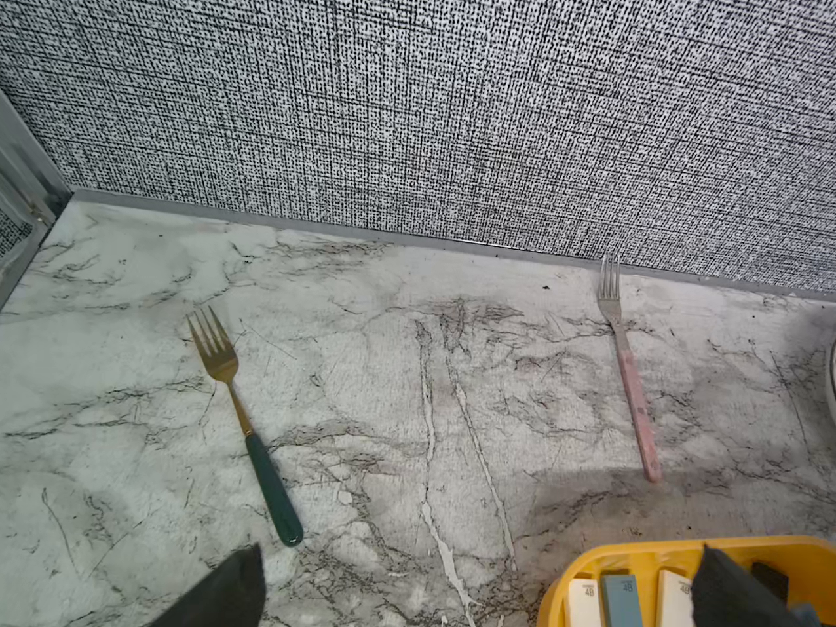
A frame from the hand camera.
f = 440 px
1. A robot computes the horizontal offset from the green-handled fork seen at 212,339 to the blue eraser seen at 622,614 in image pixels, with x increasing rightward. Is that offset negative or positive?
positive
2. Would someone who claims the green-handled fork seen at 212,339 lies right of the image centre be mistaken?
yes
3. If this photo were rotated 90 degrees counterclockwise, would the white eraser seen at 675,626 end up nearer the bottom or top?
top
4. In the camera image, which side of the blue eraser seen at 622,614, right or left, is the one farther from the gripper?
right
